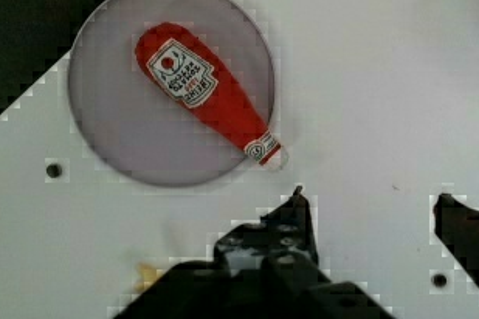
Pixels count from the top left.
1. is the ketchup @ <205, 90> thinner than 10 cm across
Yes.
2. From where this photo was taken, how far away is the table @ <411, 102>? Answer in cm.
Its depth is about 58.2 cm.
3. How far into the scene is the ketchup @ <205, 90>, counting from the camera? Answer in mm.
I'd say 529 mm.
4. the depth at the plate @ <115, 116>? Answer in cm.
Its depth is about 55.9 cm.
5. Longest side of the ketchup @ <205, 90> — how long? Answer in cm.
21.6 cm end to end.
